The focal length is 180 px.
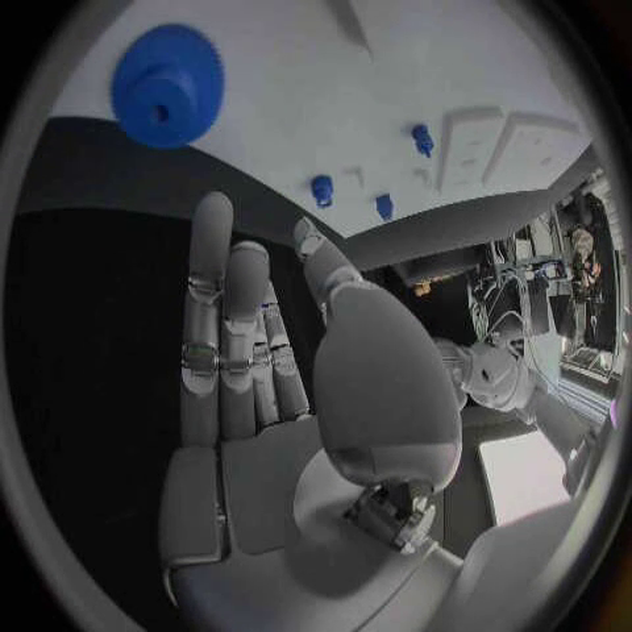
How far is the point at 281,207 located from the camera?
0.20 meters

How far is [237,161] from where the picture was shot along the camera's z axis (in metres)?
0.11

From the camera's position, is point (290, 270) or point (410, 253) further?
point (290, 270)

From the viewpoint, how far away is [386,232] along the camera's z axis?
0.32 m

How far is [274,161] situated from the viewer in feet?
0.40

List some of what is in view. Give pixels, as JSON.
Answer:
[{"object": "blue gear", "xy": [169, 86]}]

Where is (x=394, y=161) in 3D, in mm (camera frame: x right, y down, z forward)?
(78, -116, 132)

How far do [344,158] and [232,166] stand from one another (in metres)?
0.09

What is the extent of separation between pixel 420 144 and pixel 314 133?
8.1 cm

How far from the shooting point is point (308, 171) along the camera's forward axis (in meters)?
0.14

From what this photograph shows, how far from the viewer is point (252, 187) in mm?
150

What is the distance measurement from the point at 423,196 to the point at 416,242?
25.6 cm

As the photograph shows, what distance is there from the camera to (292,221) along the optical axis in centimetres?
23.4

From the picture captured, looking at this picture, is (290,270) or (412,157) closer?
(412,157)

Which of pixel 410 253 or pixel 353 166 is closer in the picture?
pixel 353 166

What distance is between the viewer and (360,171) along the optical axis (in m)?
0.15

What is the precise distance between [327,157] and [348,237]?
214 mm

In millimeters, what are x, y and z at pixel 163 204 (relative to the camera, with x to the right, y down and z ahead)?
(-145, -87, 126)
